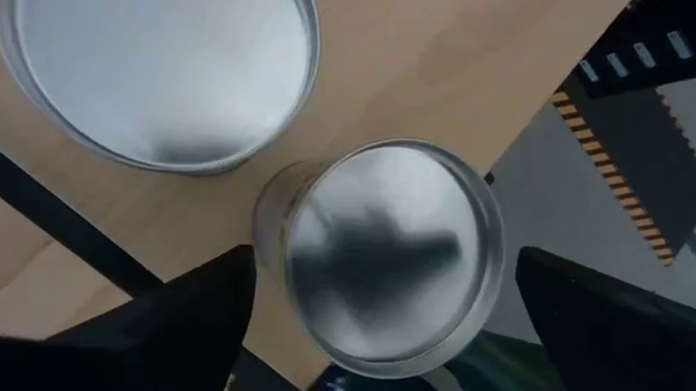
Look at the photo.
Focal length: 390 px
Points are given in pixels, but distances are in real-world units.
1. The spot at (513,218) from the spot at (237,138), distance?
roughly 141.7cm
2. which is deeper the spot at (513,218) or the spot at (63,25)
the spot at (513,218)
3. How far off is the spot at (237,138) from whoever took this picture?
roughly 10.3cm
4. what is distance between the spot at (596,197) and the spot at (426,28)
roughly 157.5cm
